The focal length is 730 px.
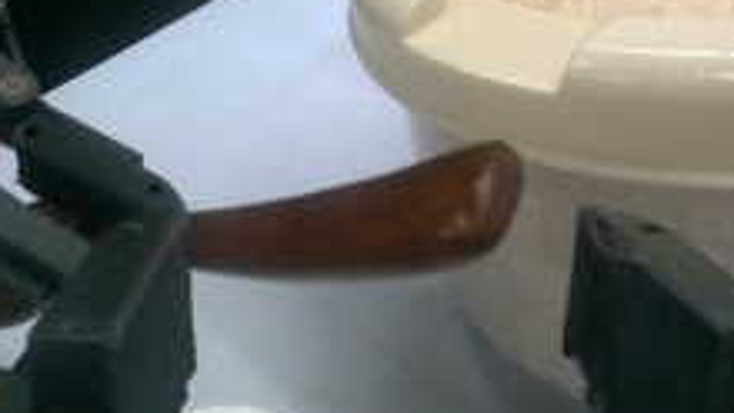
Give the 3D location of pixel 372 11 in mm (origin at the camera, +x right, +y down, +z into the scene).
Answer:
(1, -49, 182)

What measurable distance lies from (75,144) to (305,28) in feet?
1.22

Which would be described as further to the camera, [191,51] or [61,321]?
[191,51]

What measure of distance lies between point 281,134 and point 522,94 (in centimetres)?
27.6

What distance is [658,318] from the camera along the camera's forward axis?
8.4 cm

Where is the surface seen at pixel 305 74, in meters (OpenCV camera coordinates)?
(-0.039, -0.083, 0.455)

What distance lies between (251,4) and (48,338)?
509 millimetres

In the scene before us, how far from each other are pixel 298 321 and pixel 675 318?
237 millimetres

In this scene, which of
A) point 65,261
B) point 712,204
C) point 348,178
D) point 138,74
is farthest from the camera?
point 138,74

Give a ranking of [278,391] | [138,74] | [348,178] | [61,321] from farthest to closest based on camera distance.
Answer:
[138,74] → [348,178] → [278,391] → [61,321]

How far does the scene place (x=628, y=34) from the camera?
14.1 centimetres

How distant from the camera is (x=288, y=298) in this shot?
1.039 feet

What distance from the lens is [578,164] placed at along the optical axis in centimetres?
14.7

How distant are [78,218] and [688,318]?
0.13m

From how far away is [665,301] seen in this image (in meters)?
0.08

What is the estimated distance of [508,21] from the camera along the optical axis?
161 mm

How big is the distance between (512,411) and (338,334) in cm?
7.7

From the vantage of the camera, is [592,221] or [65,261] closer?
[592,221]

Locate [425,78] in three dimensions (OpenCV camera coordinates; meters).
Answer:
(0.013, -0.029, 0.166)

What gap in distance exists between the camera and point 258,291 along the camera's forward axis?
1.060 ft

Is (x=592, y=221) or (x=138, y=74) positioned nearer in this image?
(x=592, y=221)

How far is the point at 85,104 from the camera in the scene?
47.7 cm

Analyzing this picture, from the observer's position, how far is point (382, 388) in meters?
0.27
